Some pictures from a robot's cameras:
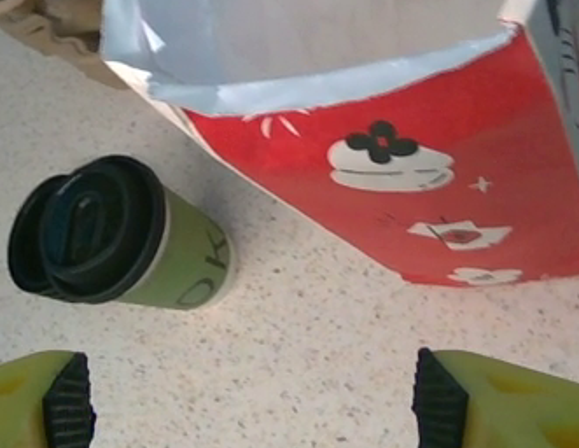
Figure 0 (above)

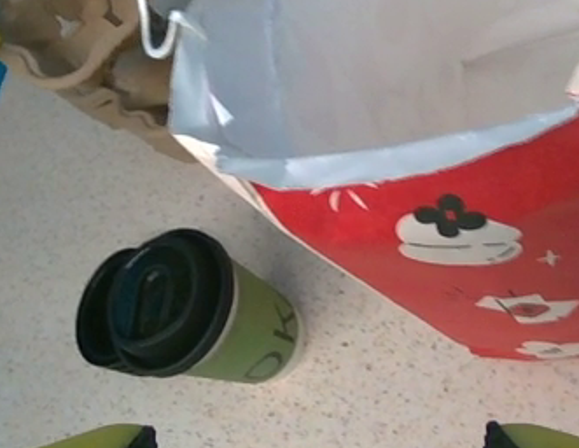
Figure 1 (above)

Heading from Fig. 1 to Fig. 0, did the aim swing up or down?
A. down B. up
A. down
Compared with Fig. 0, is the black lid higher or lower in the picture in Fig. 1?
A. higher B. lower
B. lower
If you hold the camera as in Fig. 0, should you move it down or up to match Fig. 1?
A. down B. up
B. up
